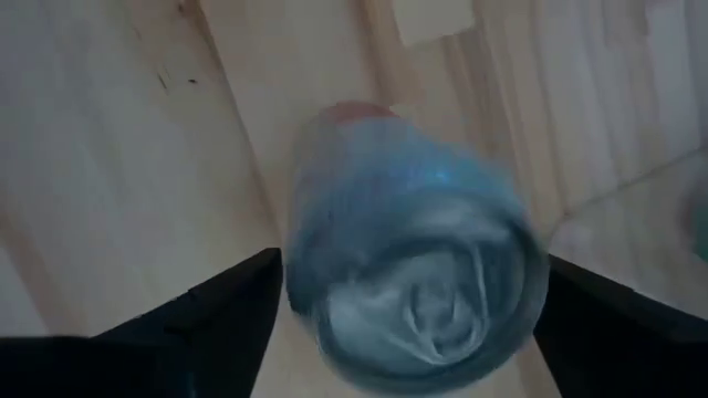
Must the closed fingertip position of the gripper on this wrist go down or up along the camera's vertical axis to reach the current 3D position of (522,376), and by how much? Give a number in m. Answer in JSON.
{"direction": "down", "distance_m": 0.095}

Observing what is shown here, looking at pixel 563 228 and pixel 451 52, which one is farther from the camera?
pixel 563 228

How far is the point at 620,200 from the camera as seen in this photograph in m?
0.22

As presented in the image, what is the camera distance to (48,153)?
186 mm

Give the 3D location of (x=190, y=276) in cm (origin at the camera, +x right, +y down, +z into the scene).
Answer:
(-9.5, 4.3, 20.3)

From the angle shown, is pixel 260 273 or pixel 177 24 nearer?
pixel 260 273

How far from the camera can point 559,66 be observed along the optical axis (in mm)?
201

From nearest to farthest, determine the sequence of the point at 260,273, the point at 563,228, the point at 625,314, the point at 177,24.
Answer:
1. the point at 625,314
2. the point at 260,273
3. the point at 177,24
4. the point at 563,228

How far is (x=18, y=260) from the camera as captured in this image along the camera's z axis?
0.635ft

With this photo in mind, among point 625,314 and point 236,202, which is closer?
point 625,314

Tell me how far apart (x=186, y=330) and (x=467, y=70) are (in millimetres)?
188

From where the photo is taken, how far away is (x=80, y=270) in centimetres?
19.7

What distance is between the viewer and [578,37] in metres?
0.20

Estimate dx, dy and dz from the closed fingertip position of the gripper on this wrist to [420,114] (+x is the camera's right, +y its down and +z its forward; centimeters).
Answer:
(2.4, -6.7, 9.0)

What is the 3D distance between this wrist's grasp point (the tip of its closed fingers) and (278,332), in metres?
0.13

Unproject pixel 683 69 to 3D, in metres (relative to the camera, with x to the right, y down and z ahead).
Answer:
(0.189, -0.077, 0.208)

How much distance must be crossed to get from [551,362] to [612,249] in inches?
6.93

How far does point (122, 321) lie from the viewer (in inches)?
8.03

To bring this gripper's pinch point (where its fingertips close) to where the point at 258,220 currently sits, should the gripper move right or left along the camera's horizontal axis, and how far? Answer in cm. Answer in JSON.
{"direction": "left", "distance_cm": 6.6}

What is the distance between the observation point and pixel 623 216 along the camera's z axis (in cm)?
21.9

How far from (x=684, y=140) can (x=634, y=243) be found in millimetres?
68

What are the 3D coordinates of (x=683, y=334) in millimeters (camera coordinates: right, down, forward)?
(52, 21, 58)

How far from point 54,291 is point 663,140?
14.24 inches

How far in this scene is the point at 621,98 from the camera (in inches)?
8.17

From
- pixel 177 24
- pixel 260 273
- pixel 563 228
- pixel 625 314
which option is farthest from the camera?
pixel 563 228

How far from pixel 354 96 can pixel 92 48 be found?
0.442ft

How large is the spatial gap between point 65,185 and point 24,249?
4.3cm
